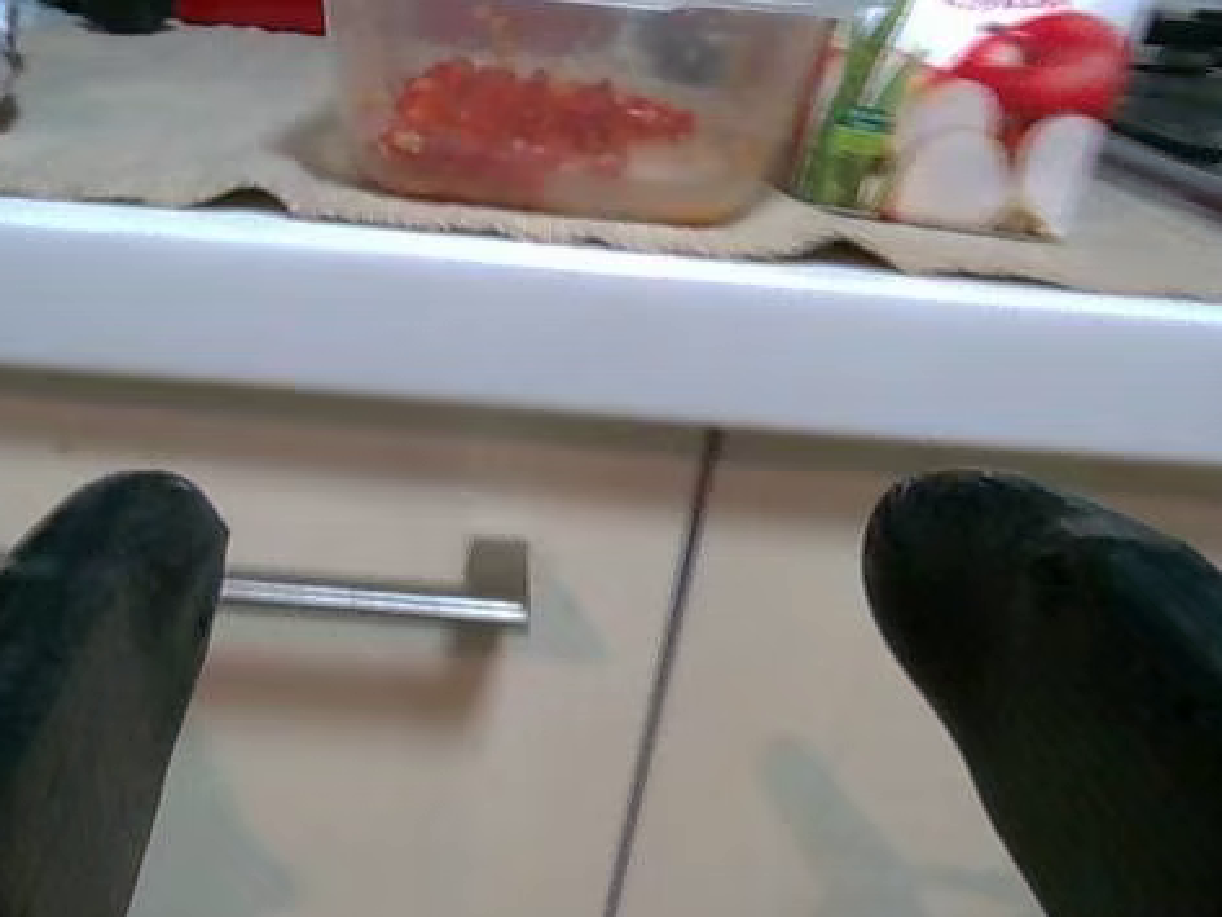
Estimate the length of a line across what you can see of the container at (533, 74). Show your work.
Actual size ≈ 11.6 cm
Edges: (336, 57), (811, 98)
Size in pixels = √((811 - 336)² + (98 - 57)²) = 477 px
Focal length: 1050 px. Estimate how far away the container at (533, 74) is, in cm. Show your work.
Distance = focal length × actual size / size in pixels = 1050 × 11.6 / 477 = 25.5 cm
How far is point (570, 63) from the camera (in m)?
0.240
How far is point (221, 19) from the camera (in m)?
0.572
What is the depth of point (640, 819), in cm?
33.4
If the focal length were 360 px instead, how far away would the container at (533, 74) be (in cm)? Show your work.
Distance = focal length × actual size / size in pixels = 360 × 11.6 / 477 = 8.8 cm
